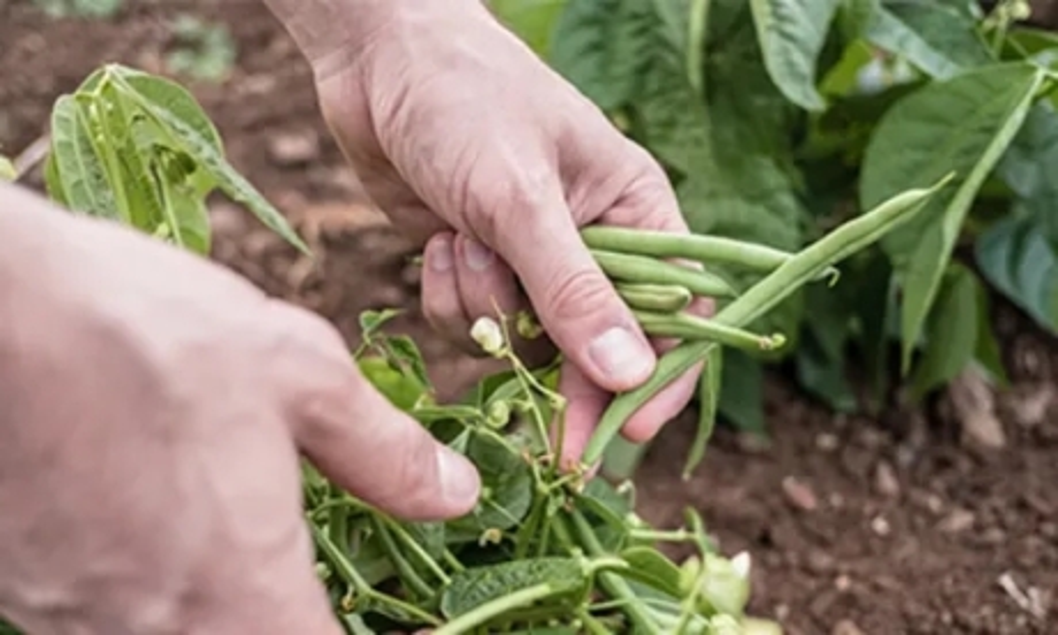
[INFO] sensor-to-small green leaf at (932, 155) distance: 108 cm
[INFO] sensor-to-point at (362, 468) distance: 77 cm
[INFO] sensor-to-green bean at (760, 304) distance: 89 cm
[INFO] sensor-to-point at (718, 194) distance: 114 cm
